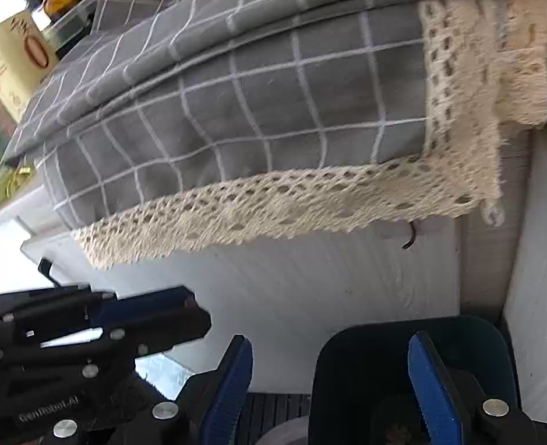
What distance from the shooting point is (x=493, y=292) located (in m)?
0.329

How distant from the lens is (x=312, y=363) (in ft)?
1.779

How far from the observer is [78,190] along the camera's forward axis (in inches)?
9.31

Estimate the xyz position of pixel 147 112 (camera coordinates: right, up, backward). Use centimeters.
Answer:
(-7.3, 6.3, -18.9)

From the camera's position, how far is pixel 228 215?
8.34 inches

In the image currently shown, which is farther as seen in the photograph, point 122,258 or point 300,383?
point 300,383

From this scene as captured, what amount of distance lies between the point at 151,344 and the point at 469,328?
36.0 centimetres

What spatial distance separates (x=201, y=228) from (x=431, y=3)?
17.7cm

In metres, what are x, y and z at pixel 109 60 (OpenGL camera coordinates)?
(-0.108, 0.103, -0.196)

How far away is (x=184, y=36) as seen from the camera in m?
0.151

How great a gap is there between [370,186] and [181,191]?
11.8 cm

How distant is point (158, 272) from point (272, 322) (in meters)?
0.154

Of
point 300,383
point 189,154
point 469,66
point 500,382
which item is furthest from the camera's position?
point 300,383

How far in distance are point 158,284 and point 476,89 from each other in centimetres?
37.7

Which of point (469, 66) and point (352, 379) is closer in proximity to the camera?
point (469, 66)

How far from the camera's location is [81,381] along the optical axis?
0.351 feet

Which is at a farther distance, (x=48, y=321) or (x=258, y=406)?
(x=258, y=406)

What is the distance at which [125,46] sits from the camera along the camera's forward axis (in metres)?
0.194

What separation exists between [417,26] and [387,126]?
51 mm

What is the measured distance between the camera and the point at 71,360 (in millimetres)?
117

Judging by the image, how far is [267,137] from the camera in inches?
7.39

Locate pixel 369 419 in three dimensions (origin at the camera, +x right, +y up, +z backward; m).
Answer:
(0.151, -0.328, -0.517)

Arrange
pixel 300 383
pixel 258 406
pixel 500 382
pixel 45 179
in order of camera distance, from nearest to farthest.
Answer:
pixel 45 179, pixel 500 382, pixel 300 383, pixel 258 406
